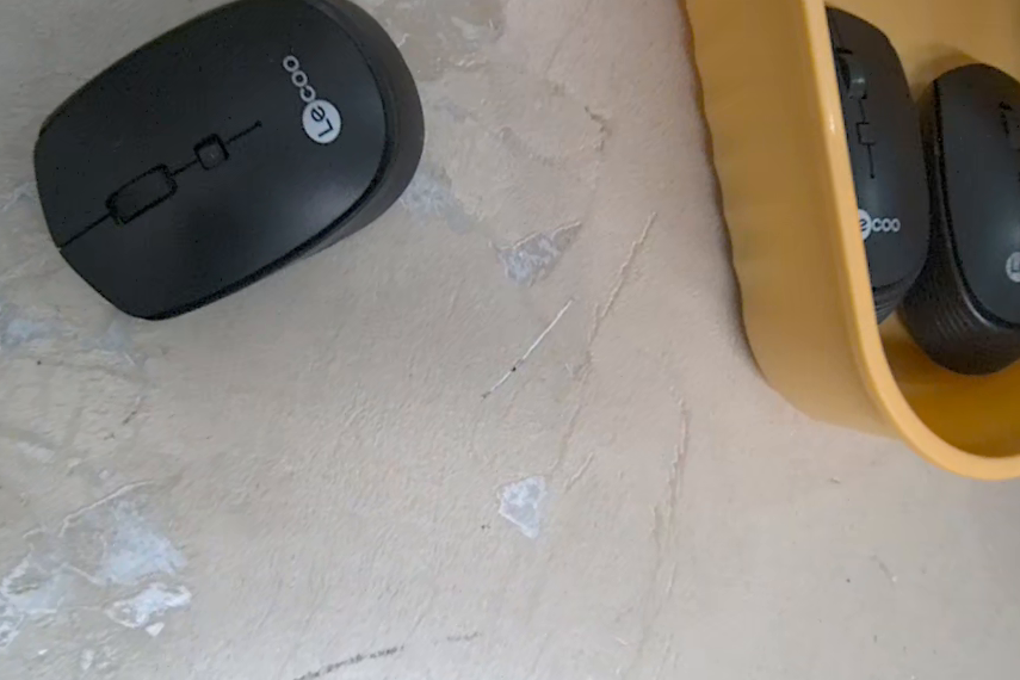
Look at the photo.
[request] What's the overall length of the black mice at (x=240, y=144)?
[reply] ~94 millimetres
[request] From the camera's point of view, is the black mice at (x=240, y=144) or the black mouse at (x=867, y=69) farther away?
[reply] the black mouse
